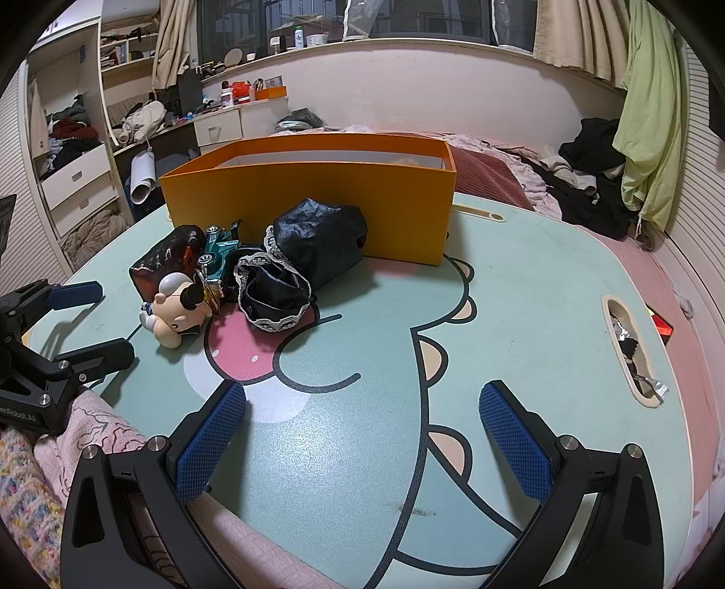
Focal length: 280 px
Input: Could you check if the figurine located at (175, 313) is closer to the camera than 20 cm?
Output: yes
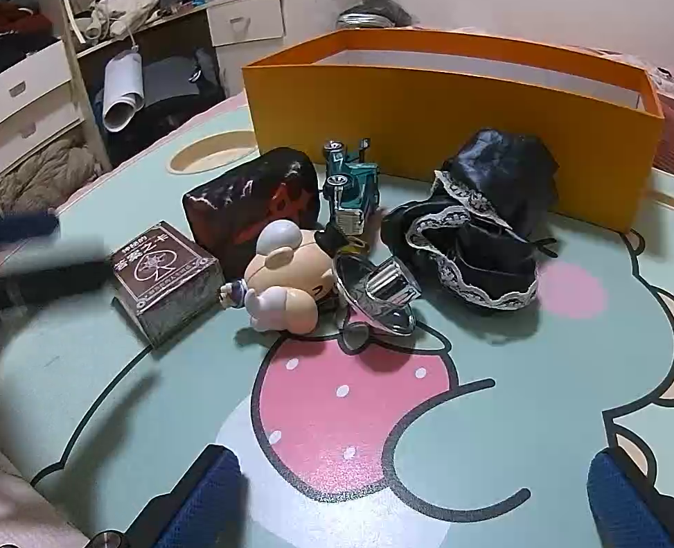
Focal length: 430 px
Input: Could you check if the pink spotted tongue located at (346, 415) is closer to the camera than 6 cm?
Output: no
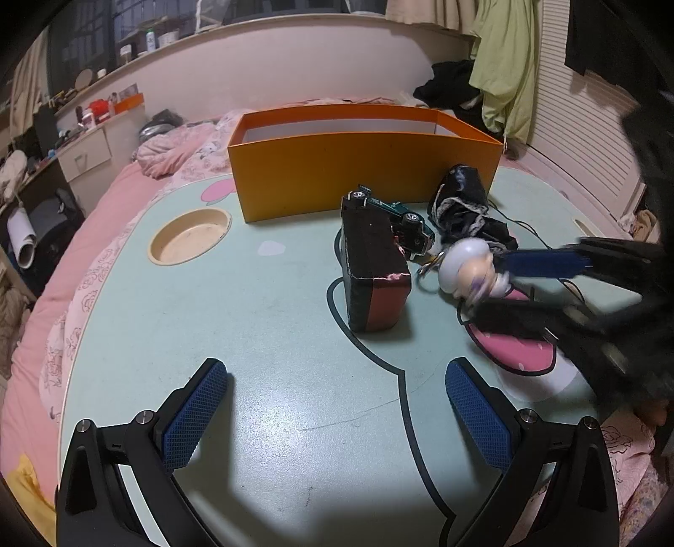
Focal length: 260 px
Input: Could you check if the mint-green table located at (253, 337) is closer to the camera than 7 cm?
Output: no
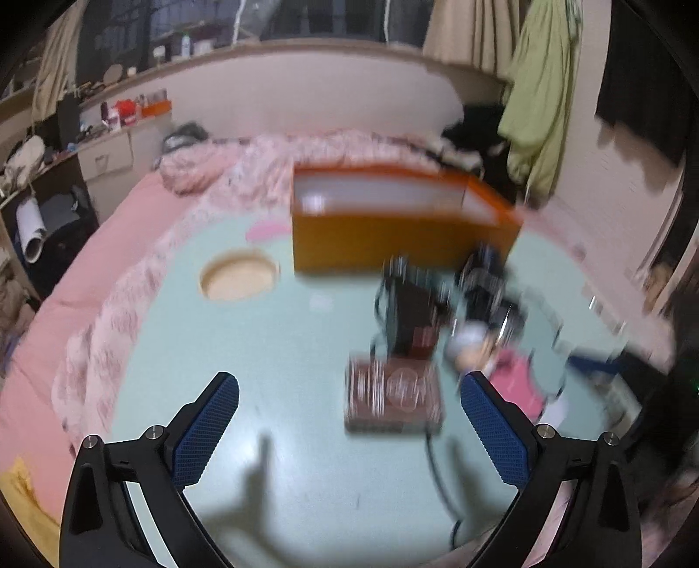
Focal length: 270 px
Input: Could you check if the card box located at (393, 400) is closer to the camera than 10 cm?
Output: no
